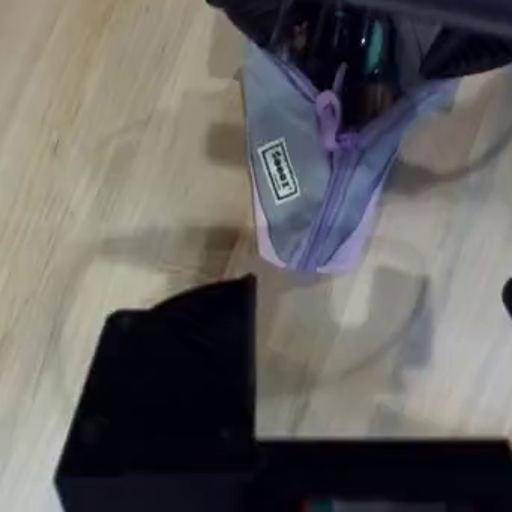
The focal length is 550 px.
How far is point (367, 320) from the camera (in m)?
0.40
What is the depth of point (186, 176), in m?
0.40
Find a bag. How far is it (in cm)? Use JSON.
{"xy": [320, 165], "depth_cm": 33.0}
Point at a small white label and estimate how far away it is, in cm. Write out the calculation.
Position in the image: (281, 174)
Endpoints: (270, 143), (290, 200)
Size in pixels = sqrt((290 - 270)**2 + (200 - 143)**2) = 60 px
True size ~ 3.8 cm
Depth = focal length * true size / size in pixels = 550 * 3.8 / 60 = 34.8 cm
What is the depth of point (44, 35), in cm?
39.9
